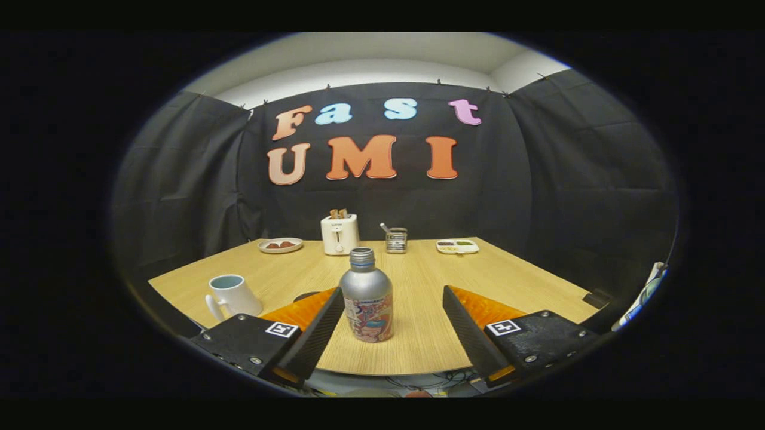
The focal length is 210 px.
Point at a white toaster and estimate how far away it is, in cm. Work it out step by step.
Position in the image: (339, 234)
Edges: (321, 237), (358, 233)
Span in pixels = sqrt((358 - 321)^2 + (237 - 233)^2) = 37 px
True span: about 11.9 cm
Depth = focal length * true span / span in pixels = 210 * 11.9 / 37 = 67.5 cm
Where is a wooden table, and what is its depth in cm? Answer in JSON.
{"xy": [418, 340], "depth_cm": 18.6}
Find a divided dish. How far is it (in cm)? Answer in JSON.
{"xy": [457, 246], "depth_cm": 65.6}
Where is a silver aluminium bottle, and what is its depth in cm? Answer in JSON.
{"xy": [366, 298], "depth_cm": 15.5}
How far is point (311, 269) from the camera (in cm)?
47.7
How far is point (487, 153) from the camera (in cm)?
83.7
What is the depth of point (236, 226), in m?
1.001
